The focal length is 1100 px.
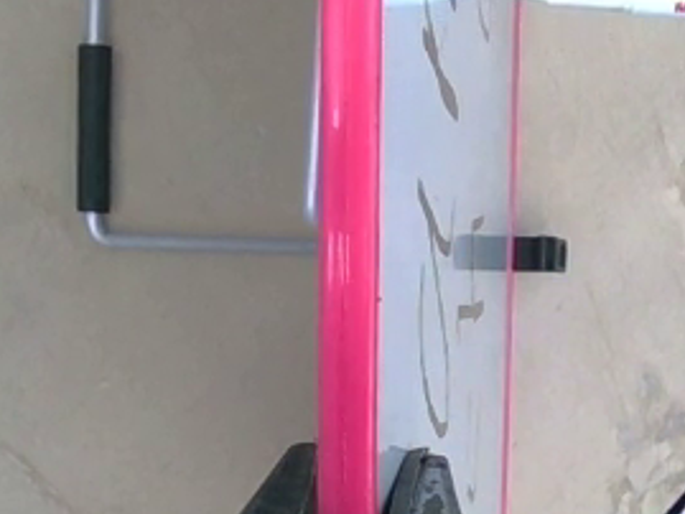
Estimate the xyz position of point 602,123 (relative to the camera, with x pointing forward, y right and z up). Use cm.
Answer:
(43.8, 10.5, 5.4)

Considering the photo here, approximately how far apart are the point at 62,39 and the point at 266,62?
0.067m

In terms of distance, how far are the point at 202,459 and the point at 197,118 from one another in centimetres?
11.5

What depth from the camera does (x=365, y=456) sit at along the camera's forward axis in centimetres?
10.9

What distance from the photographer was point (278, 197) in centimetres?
38.1

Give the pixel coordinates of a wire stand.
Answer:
(95, 131)

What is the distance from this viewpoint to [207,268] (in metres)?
0.373

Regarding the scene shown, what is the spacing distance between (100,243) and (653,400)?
0.241 meters

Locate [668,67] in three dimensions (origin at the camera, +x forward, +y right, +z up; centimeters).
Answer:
(45.0, 13.7, 7.9)

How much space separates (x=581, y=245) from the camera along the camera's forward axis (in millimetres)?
437

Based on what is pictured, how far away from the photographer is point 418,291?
13.6 centimetres

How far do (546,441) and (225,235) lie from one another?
0.158 meters

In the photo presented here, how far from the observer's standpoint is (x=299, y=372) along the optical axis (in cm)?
38.8

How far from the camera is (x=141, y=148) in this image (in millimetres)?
361

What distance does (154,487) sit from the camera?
369 millimetres
